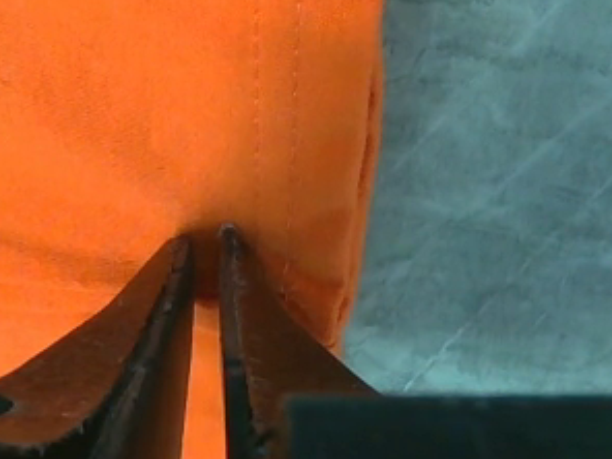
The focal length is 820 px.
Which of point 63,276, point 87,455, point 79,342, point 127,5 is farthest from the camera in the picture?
point 63,276

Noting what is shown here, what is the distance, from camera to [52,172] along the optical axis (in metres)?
0.140

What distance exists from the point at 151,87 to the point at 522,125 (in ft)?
0.203

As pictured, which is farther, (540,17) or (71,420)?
(540,17)

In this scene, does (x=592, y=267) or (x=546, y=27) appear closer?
(x=546, y=27)

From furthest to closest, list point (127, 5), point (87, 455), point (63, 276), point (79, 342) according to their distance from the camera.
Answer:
point (63, 276), point (127, 5), point (79, 342), point (87, 455)

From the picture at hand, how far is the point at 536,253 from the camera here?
152 millimetres

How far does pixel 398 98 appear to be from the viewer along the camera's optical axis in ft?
0.446

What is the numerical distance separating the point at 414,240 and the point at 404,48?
0.122ft

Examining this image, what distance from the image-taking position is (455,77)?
0.134 meters

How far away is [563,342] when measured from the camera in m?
0.163

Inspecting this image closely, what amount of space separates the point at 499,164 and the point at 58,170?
0.251ft

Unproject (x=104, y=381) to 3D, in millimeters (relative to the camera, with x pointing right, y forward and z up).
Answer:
(-21, 84, -16)

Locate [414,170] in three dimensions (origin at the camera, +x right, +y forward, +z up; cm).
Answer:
(1.9, 14.3, 1.0)

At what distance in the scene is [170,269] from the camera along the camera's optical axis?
12.7cm

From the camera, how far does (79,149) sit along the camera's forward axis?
0.450 ft

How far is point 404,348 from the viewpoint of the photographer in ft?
0.541

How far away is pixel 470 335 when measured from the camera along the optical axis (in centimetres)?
16.3

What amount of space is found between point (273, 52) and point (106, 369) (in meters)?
0.061

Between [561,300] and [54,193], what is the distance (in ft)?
0.313

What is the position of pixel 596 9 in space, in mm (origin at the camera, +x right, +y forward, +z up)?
(45, 127, 34)

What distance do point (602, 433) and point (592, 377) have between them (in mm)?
141

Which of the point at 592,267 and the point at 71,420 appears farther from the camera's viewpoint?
the point at 592,267
